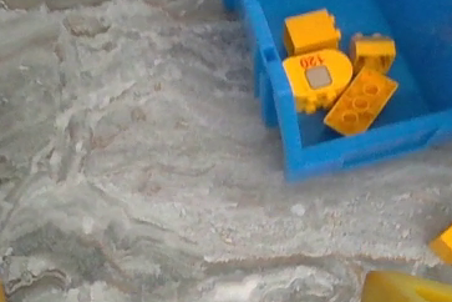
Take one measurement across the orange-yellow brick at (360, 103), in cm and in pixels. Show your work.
True size ≈ 3.3 cm
Endpoints: (344, 91), (377, 115)
Size in the image = √((377 − 344)² + (115 − 91)²) = 41 px
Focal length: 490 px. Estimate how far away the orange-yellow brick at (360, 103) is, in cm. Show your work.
Depth = focal length × true size ÷ size in the image = 490 × 3.3 ÷ 41 = 39.4 cm
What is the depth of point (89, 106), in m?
0.47
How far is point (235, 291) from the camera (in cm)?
38.0
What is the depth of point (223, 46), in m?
0.48
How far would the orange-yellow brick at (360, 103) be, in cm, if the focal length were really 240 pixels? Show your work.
Depth = focal length × true size ÷ size in the image = 240 × 3.3 ÷ 41 = 19.3 cm
